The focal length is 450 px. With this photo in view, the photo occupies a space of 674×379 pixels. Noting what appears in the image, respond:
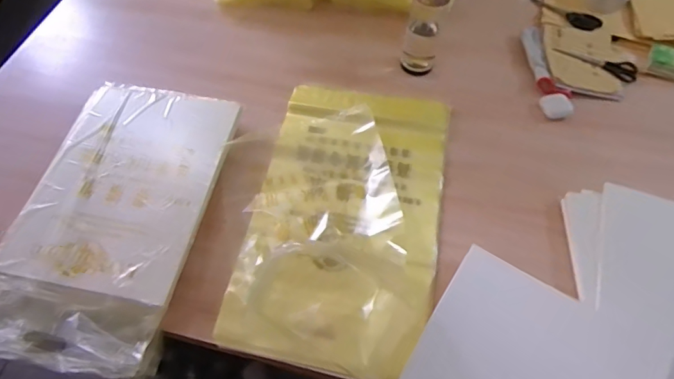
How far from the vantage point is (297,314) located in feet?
2.11

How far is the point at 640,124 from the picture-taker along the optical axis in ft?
2.77

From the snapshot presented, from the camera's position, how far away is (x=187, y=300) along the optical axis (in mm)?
641

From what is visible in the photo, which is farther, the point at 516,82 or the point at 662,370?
the point at 516,82

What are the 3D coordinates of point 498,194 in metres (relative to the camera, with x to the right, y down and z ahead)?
(0.263, 0.008, 0.765)

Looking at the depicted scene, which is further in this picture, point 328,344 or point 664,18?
point 664,18

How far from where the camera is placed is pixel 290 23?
1.07m

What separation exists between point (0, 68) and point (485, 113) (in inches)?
40.15

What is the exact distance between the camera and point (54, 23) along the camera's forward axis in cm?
103.7

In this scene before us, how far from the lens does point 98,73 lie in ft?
3.83

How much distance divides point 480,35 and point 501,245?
46.5 cm

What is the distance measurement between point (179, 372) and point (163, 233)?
207 mm

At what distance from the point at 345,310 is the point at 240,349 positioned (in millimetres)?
154

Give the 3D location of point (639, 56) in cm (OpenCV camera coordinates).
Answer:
(59.2, -26.3, 92.8)

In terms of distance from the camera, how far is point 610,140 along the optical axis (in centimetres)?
82.9

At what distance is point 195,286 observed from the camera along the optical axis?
0.65m

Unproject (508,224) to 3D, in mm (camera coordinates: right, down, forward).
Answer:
(269, 54, 737)

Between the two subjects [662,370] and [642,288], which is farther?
[642,288]

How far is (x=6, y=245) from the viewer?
0.64 meters

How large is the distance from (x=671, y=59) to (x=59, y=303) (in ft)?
3.75

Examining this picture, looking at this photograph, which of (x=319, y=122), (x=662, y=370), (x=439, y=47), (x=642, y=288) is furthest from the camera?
(x=439, y=47)

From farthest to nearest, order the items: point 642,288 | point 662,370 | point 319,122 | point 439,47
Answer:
1. point 439,47
2. point 319,122
3. point 642,288
4. point 662,370

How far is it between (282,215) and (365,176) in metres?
0.16
